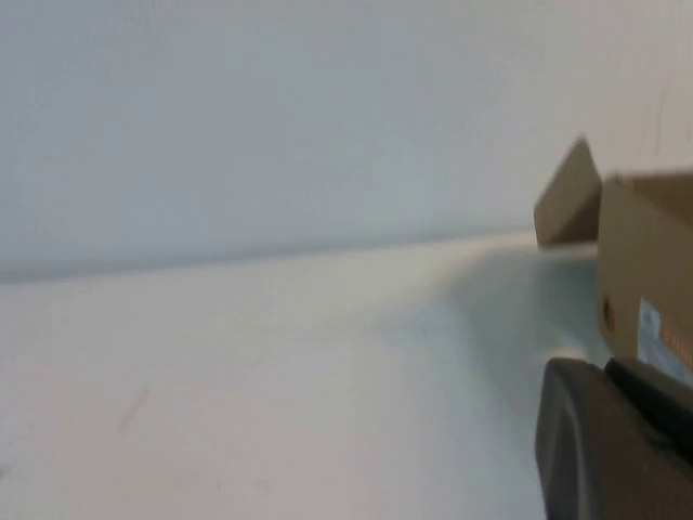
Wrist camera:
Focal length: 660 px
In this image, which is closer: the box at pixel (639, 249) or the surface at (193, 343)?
Should be the box at pixel (639, 249).
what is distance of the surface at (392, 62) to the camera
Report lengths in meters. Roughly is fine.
I'd estimate 0.68 m.
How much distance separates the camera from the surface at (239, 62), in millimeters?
About 654 mm.
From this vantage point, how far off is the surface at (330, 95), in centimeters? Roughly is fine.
Depth: 69 cm.
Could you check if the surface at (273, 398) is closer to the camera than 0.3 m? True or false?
False.
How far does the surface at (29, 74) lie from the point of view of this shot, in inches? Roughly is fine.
It's 25 in away.
